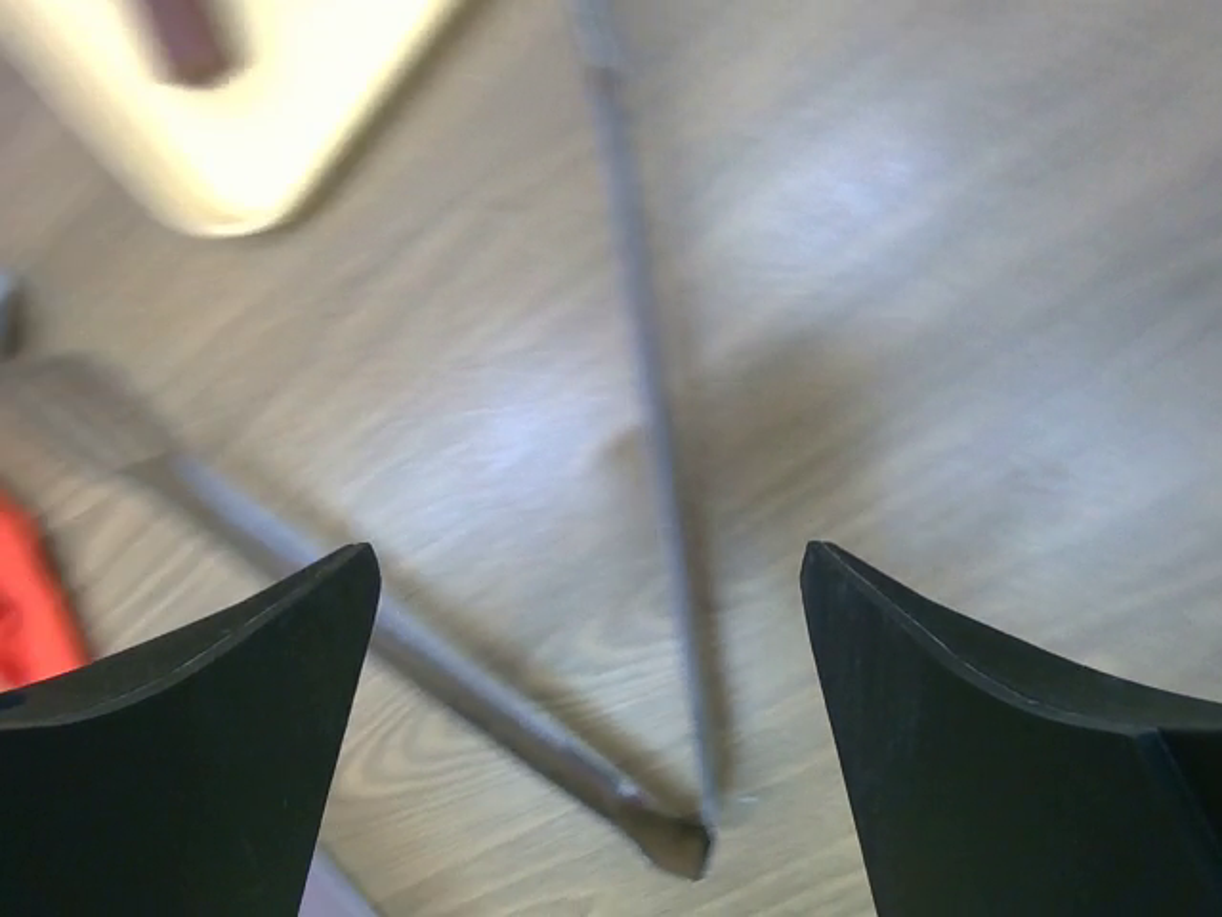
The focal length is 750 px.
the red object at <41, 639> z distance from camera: 28.0 centimeters
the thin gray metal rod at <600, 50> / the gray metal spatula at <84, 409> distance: 22.0 centimeters
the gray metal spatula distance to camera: 26.8 centimeters
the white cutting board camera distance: 23.2 centimeters
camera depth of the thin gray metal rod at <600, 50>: 20.5 centimeters
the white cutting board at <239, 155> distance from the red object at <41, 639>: 19.7 centimeters
